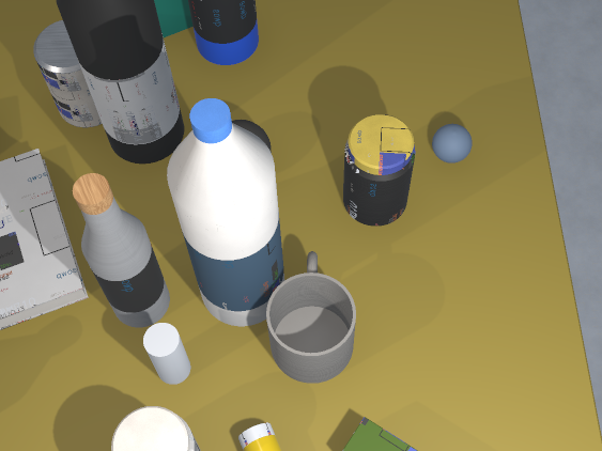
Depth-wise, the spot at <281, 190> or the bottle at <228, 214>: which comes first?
the bottle at <228, 214>

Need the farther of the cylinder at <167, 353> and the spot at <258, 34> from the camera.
the spot at <258, 34>

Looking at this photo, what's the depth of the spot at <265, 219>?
around 74.6 cm

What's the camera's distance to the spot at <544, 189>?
around 97.9 cm

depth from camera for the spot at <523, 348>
around 89.5 cm

